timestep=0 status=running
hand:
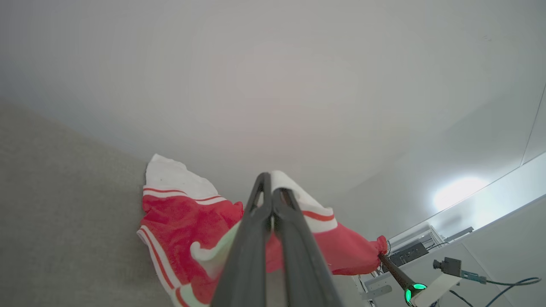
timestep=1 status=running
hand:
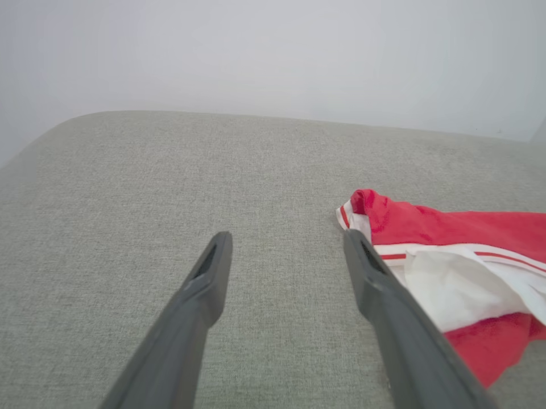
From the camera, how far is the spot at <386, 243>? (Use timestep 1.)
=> 21.0 cm.
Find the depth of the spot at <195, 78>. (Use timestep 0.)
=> 38.8 cm.
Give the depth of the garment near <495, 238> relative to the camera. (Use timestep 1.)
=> 22.3 cm.
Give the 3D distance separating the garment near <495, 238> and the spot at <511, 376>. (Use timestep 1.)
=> 10.2 cm.
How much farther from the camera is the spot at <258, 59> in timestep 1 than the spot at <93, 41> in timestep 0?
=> 24.0 cm.
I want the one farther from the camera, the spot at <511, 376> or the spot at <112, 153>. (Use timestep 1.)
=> The spot at <112, 153>.
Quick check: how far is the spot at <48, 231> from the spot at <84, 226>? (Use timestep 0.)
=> 2.8 cm.
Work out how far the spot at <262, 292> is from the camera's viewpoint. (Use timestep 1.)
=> 21.1 cm.
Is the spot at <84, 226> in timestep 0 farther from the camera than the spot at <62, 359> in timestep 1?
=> Yes.
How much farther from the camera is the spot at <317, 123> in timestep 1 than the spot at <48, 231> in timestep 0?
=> 26.2 cm.
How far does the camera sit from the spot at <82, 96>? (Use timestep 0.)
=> 36.2 cm.
